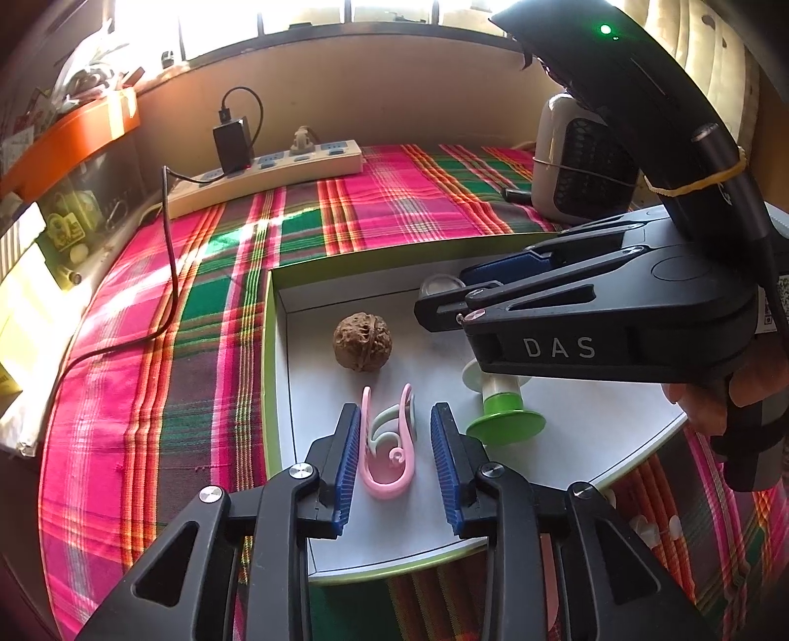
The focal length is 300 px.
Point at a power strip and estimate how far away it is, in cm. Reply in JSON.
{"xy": [333, 159], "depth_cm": 29.8}
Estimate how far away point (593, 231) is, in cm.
11.5
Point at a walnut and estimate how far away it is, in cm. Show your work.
Location: (363, 339)
Opposite edges: (362, 312), (362, 371)
Span in pixels = 371 − 312 = 59 px
Actual span ≈ 2.8 cm
Depth = focal length × actual span / span in pixels = 300 × 2.8 / 59 = 14.2 cm
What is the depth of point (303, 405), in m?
0.138
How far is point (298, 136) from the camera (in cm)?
30.2
